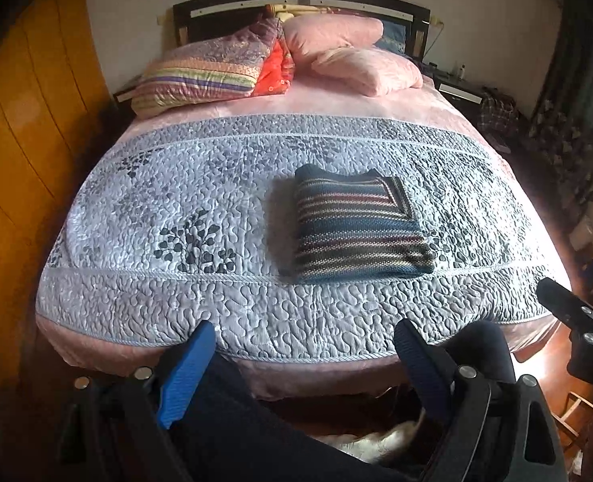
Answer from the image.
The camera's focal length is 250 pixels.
Query: hey which is further back, the spot at (271, 260) or the nightstand at pixel (461, 93)
Answer in a sentence.
Result: Of the spot at (271, 260) and the nightstand at pixel (461, 93), the one farther from the camera is the nightstand at pixel (461, 93).
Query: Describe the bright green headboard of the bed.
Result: The headboard is not bright green; it is dark, nearly black.
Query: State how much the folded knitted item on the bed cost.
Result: Can't tell from the photo.
Query: I want to know how far the grey quilted bedspread at pixel (184, 229) is from the camera. Measure in cm. No need to be exact. Answer in a sentence.
Result: From the lens, the grey quilted bedspread at pixel (184, 229) is about 53 centimeters away.
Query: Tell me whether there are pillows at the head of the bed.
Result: Yes, there are.
